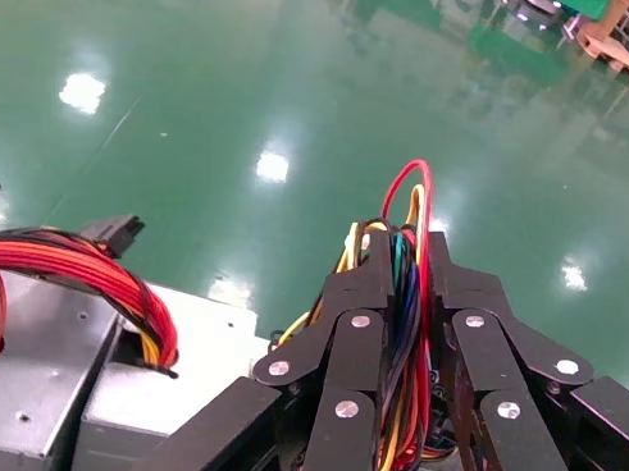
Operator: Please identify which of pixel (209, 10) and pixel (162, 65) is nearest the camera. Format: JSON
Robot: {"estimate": "pixel (162, 65)"}
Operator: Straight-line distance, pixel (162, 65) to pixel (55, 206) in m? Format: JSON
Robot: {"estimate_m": 0.93}
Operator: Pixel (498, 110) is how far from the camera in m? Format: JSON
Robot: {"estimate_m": 3.35}
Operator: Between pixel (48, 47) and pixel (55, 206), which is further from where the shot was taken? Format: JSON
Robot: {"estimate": "pixel (48, 47)"}
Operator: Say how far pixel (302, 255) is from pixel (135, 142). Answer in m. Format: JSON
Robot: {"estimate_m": 0.68}
